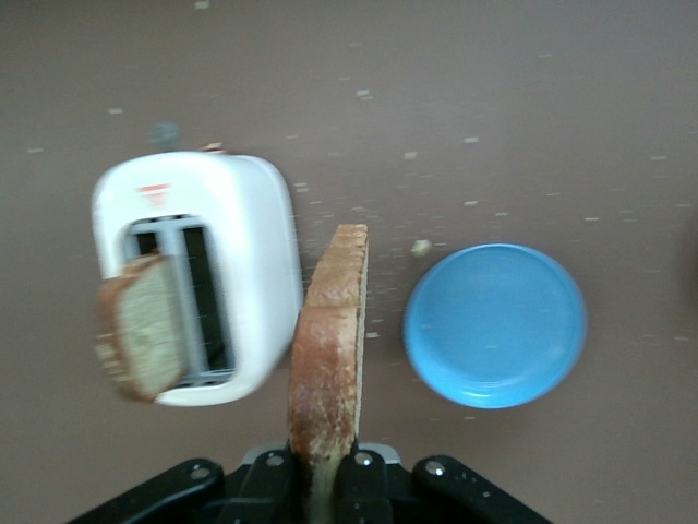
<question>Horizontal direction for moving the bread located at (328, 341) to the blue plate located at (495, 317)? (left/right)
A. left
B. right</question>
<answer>B</answer>
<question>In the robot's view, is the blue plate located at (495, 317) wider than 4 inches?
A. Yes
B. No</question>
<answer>A</answer>
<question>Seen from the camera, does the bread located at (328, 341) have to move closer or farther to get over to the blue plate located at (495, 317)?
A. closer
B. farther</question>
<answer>B</answer>
